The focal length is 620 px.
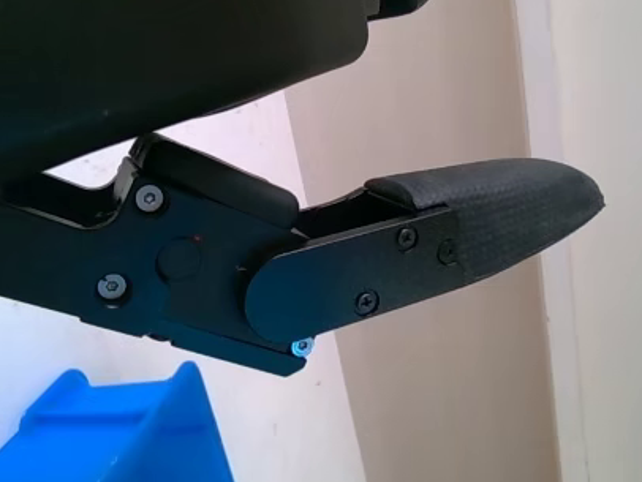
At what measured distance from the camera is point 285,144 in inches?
21.46

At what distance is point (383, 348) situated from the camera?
844mm

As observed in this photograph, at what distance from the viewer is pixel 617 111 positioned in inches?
25.08

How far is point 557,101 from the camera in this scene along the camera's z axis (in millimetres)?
606

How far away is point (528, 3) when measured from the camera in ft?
1.88

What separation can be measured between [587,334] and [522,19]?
1.270ft

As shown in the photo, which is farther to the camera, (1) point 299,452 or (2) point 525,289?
(2) point 525,289

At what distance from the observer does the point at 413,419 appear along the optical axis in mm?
882

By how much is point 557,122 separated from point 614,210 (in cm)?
14.0

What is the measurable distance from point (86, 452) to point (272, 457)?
0.872 feet

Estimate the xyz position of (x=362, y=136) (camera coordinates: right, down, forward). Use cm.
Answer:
(4.9, -12.1, 71.3)

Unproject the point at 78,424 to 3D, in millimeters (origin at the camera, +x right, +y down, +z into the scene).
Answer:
(-98, 74, 255)

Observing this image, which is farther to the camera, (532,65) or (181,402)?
(532,65)

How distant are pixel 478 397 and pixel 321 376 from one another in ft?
1.09

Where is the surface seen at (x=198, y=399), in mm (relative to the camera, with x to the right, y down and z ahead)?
(-53, 68, 272)

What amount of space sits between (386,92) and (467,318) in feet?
1.00

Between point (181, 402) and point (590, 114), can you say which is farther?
point (590, 114)

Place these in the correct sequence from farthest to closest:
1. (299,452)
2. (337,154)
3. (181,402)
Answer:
(337,154) → (299,452) → (181,402)

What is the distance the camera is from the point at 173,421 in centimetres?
27.3

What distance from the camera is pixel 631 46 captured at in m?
0.61

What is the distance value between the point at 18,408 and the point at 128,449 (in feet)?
0.23

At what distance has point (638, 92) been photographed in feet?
2.05

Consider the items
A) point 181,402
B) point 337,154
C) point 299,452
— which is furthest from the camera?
point 337,154
